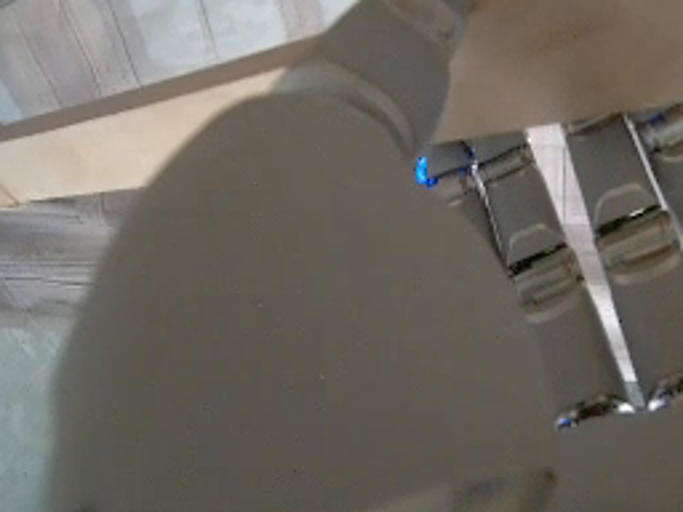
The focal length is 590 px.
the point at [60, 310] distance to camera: 98.0 cm
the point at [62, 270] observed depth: 92.2 cm
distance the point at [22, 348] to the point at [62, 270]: 40.2 cm
